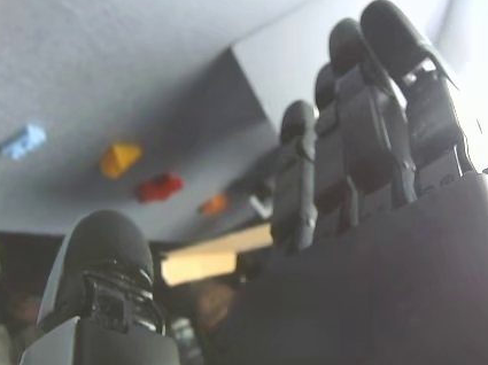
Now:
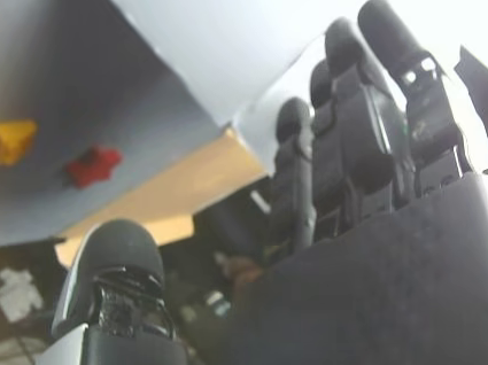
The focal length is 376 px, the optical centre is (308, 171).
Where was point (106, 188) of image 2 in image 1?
[157, 206]
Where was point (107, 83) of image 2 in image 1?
[204, 130]
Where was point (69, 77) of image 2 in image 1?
[182, 122]
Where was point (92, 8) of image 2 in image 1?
[223, 82]
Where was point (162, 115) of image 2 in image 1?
[226, 159]
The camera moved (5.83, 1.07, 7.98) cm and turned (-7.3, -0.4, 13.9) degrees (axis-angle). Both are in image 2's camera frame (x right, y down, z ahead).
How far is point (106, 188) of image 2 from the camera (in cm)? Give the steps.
In image 1: (157, 206)
Lens distortion: small
Without the rotation = (157, 206) rotated by (7.3, 0.4, -13.9) degrees = (168, 193)
Shift in x = 168 − 106 = 62 px
Pixels from centre = 168 − 308 = -140 px
Depth = (focal length × move right − pixels from centre × move ahead) / shift = (376 × 5.83 − (-140) × 7.98) / 62 = (2192.08 − (-1117.2)) / 62 = 3309.28 / 62 = 53.4 cm
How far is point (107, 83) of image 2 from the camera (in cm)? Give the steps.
In image 1: (204, 130)
Lens distortion: small
Without the rotation = (204, 130) rotated by (7.3, 0.4, -13.9) degrees = (192, 108)
Shift in x = 192 − 107 = 85 px
Pixels from centre = 192 − 308 = -116 px
Depth = (focal length × move right − pixels from centre × move ahead) / shift = (376 × 5.83 − (-116) × 7.98) / 85 = (2192.08 − (-925.68)) / 85 = 3117.76 / 85 = 36.7 cm
